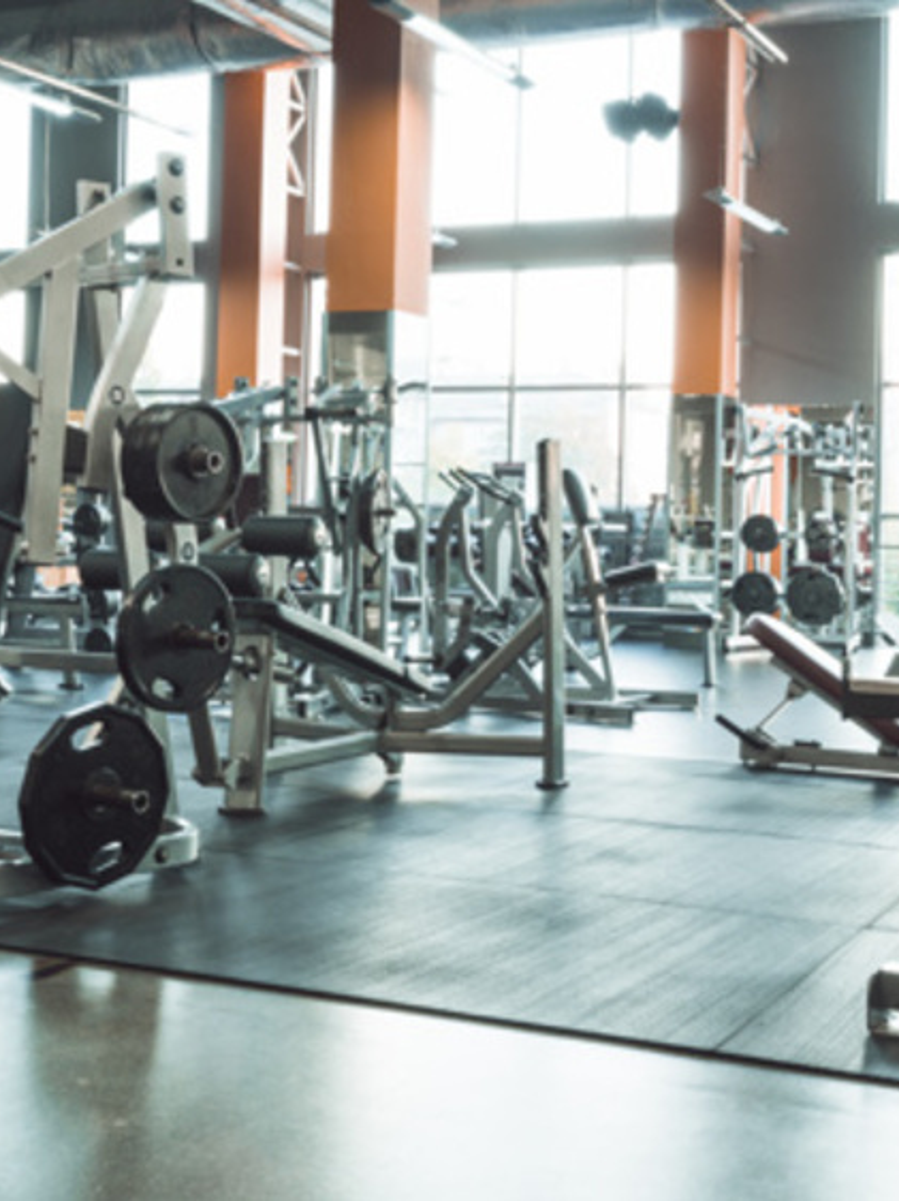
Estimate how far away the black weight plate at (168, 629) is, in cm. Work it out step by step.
Endpoints: (175, 562), (175, 713)
Physical span ~ 29.6 cm
Span in pixels = 713 - 562 = 151 px
Focal length ~ 1630 px
Distance from the camera = focal length * physical span / span in pixels = 1630 * 29.6 / 151 = 319.5 cm
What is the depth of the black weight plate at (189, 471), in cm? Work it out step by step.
Endpoints: (120, 463), (244, 463)
Physical span ~ 24.2 cm
Span in pixels = 244 - 120 = 124 px
Distance from the camera = focal length * physical span / span in pixels = 1630 * 24.2 / 124 = 318.1 cm
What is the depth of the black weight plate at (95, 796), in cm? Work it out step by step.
Endpoints: (98, 702), (98, 891)
Physical span ~ 35.3 cm
Span in pixels = 891 - 702 = 189 px
Distance from the camera = focal length * physical span / span in pixels = 1630 * 35.3 / 189 = 304.4 cm
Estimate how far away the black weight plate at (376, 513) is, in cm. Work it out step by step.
Endpoints: (374, 470), (376, 556)
Physical span ~ 30.1 cm
Span in pixels = sqrt((376 - 374)**2 + (556 - 470)**2) = 86 px
Distance from the camera = focal length * physical span / span in pixels = 1630 * 30.1 / 86 = 570.5 cm
